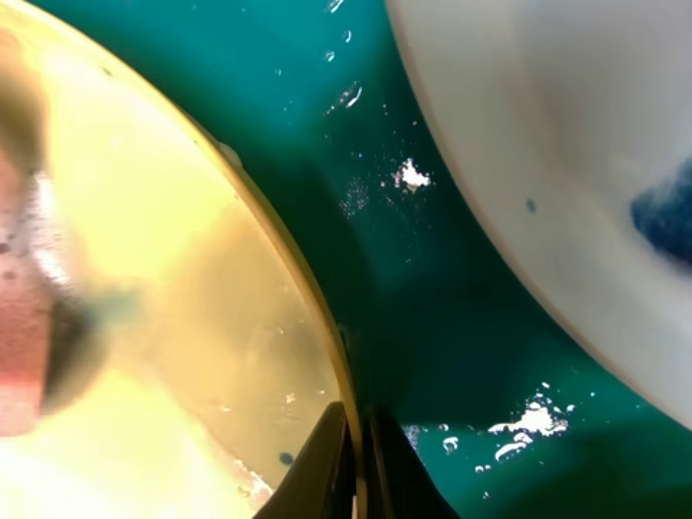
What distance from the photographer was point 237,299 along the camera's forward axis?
0.10m

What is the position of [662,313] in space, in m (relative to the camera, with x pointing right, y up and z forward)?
(0.050, -0.009, 0.073)

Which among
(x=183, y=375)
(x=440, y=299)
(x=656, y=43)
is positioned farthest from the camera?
(x=183, y=375)

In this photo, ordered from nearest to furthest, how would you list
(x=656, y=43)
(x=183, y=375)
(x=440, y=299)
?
(x=656, y=43), (x=440, y=299), (x=183, y=375)

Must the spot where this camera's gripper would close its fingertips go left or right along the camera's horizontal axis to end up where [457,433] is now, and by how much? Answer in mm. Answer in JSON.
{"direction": "right", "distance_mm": 21}

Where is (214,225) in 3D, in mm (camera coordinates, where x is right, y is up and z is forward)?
(-27, 7, 98)

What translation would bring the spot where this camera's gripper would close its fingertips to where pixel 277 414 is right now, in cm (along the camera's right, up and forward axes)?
(-1.8, -0.1, 1.2)

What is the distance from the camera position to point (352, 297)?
3.71 inches

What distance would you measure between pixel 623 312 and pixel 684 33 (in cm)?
4.2

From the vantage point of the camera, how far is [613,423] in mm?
89

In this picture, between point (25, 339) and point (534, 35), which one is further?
point (25, 339)

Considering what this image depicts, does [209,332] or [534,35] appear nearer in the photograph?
[534,35]

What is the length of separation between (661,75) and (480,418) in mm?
69

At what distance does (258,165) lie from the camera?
9.2 centimetres

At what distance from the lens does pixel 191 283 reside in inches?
4.12

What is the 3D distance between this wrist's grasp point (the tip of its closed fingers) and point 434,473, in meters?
0.02

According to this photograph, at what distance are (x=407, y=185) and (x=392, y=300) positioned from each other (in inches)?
0.91

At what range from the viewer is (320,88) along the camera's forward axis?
86 millimetres

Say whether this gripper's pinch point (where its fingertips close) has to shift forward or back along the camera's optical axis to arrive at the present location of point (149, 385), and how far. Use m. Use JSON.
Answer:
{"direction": "forward", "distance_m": 0.024}

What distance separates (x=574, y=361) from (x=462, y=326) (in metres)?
0.02

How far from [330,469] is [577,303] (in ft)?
0.15

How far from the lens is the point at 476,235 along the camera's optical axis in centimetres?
8.3

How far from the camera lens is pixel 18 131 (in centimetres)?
10.4

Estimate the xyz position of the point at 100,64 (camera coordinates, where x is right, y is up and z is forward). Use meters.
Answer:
(-0.049, 0.039, 0.094)

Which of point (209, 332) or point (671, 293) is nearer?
point (671, 293)

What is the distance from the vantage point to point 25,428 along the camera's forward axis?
131 mm
